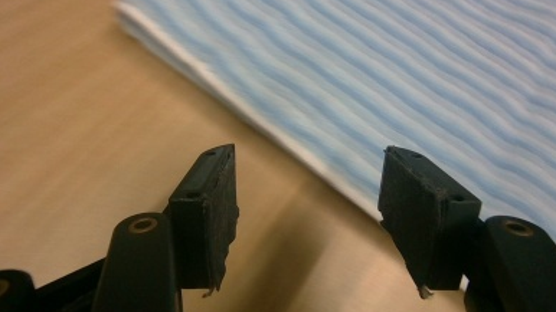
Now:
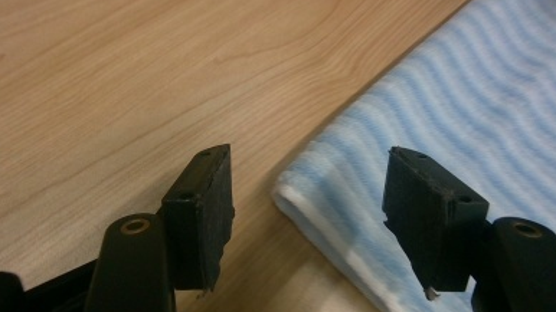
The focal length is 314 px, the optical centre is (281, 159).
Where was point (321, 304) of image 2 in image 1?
[161, 97]
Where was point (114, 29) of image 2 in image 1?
out of view
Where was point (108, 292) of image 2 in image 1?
on the gripper
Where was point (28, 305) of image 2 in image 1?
on the gripper
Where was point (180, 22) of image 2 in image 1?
out of view
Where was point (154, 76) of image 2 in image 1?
out of view
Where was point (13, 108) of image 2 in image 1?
out of view
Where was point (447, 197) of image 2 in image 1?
on the gripper
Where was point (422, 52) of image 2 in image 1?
out of view
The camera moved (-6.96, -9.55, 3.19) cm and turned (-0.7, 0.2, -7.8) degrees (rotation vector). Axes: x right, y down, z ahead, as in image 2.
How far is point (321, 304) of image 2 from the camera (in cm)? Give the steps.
Match in image 1: (161, 97)
Lens distortion: small
Corrected for the turn = (161, 97) rotated by (0.7, -0.2, 7.8) degrees = (169, 77)
Disparity in y = 77 - 304 = -227 px
Pixels from centre = 77 - 159 = -82 px
Depth = (focal length × move down - pixels from centre × move ahead) / disparity = (314 × (-9.55) - (-82) × 3.19) / (-227) = (-2998.7 - (-261.58)) / (-227) = -2737.12 / (-227) = 12.1 cm
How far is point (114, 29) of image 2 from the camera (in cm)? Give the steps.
Match in image 1: out of view, so can't triangulate
Depth ≈ 14.8 cm
